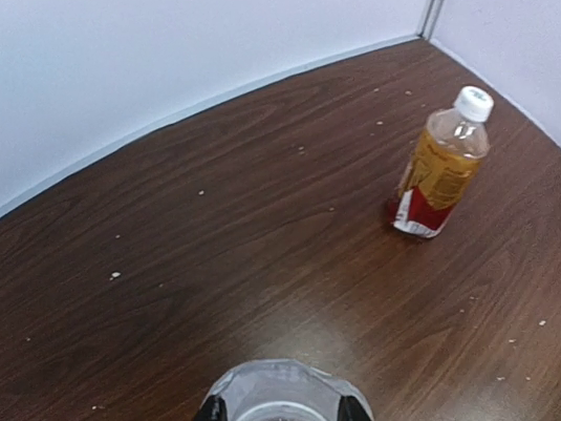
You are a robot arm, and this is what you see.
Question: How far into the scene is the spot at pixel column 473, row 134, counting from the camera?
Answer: 279 mm.

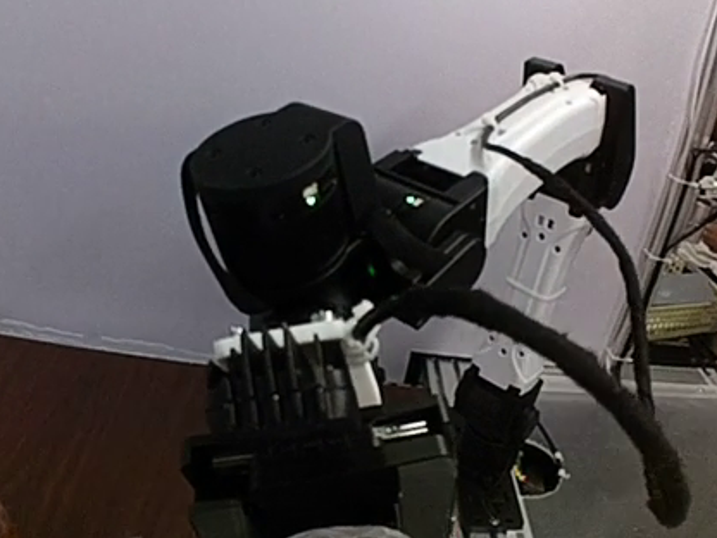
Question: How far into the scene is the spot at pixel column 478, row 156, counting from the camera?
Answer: 336 mm.

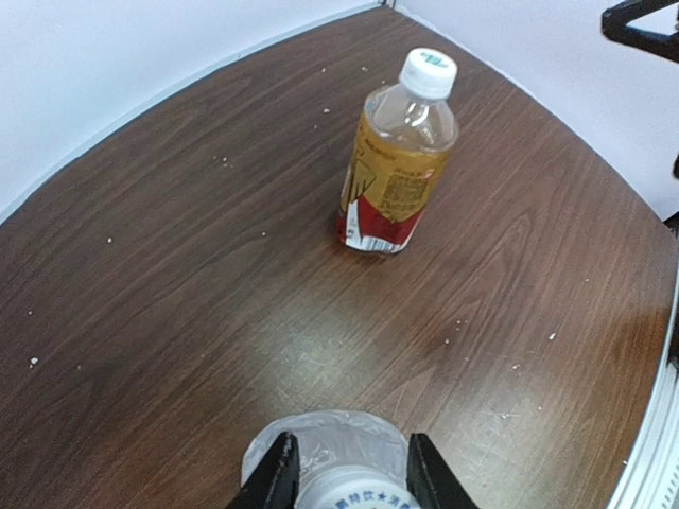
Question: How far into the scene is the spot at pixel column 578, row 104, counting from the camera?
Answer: 491 mm.

